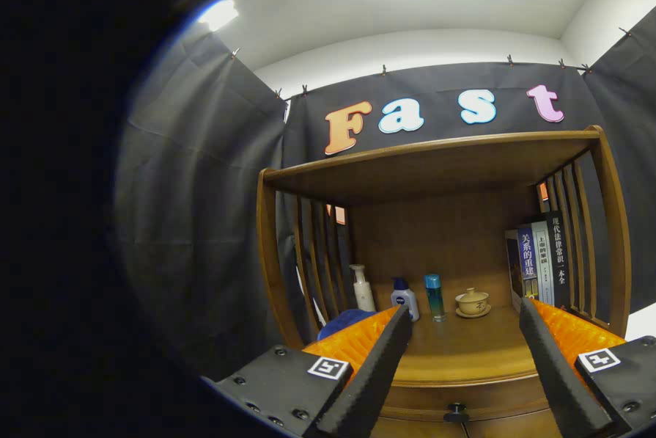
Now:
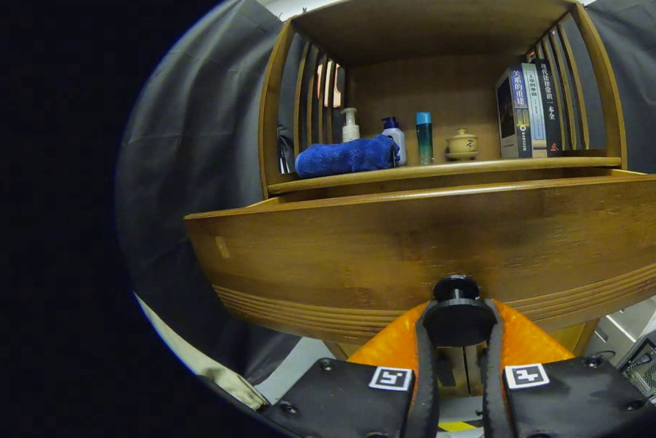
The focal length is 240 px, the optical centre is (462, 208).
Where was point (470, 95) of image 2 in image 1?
[480, 243]
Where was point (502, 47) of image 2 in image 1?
[511, 183]
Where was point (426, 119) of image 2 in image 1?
[435, 283]
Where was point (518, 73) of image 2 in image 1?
[527, 237]
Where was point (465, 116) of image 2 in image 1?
[475, 266]
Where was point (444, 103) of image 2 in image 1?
[453, 253]
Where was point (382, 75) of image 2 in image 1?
[387, 220]
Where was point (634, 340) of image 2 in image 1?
hidden
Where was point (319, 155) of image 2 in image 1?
hidden
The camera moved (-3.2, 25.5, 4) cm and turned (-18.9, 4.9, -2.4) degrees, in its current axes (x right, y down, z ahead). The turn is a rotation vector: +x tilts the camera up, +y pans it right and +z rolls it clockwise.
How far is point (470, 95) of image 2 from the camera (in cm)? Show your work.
Same point in image 1: (480, 243)
Lens distortion: too large to triangulate
Depth ≈ 60.4 cm
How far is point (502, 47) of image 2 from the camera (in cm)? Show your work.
Same point in image 1: (511, 183)
Lens distortion: too large to triangulate
Depth ≈ 52.0 cm
